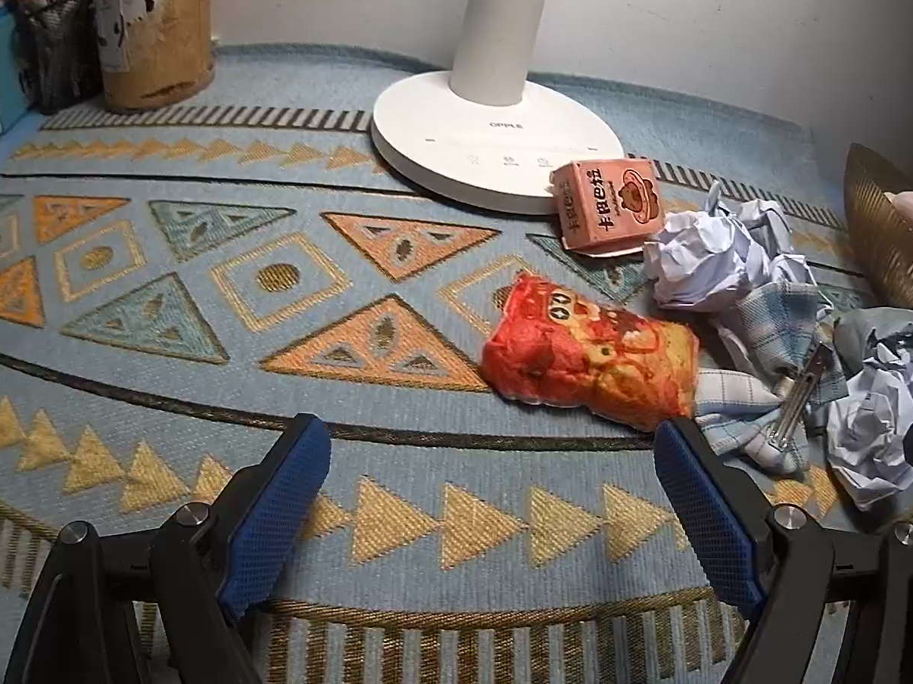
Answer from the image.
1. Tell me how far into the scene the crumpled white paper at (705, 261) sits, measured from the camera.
180 mm.
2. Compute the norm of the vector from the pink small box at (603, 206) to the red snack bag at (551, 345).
88 mm.
